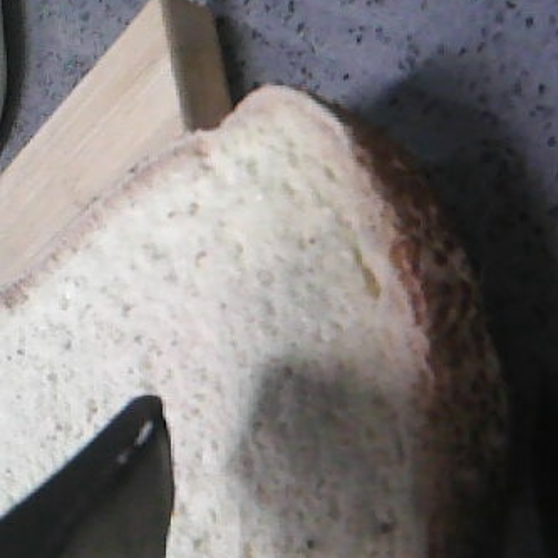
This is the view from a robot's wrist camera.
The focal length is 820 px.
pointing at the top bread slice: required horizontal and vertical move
left 1.5 centimeters and up 1.4 centimeters
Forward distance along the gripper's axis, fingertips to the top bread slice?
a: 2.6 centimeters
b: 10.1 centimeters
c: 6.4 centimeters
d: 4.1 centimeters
a: 2.6 centimeters
